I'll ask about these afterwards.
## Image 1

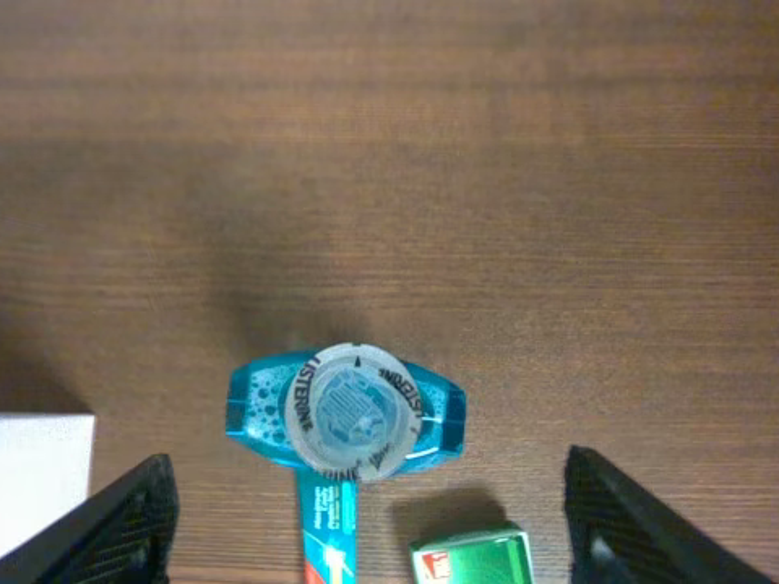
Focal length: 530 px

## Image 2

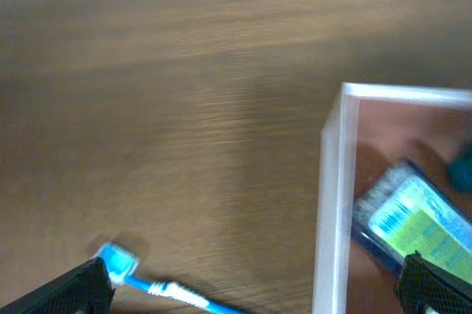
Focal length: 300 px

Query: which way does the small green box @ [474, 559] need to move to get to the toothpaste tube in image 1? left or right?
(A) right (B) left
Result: (B)
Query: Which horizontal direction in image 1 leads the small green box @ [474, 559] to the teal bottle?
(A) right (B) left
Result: (B)
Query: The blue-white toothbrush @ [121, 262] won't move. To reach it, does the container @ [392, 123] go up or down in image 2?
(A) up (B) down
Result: (B)
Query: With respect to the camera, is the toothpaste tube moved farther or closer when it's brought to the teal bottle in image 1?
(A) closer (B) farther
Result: (A)
